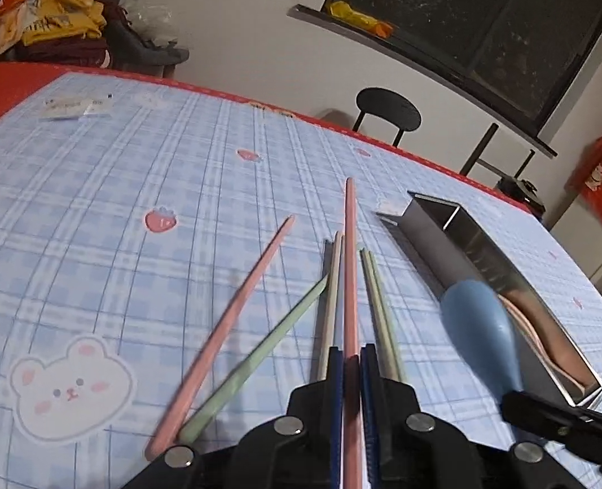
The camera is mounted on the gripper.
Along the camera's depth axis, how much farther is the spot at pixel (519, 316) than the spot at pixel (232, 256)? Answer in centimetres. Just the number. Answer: 5.0
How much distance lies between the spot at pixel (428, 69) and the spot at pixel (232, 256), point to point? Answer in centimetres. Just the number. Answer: 131.4
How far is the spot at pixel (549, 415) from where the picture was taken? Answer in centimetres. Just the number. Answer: 12.4
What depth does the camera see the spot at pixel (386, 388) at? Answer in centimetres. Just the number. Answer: 9.1
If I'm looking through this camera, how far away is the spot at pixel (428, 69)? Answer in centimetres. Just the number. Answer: 120.2
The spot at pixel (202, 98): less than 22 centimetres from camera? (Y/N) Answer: N
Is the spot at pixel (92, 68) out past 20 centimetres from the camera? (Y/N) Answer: Y
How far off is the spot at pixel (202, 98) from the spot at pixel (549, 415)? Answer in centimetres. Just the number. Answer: 53.3
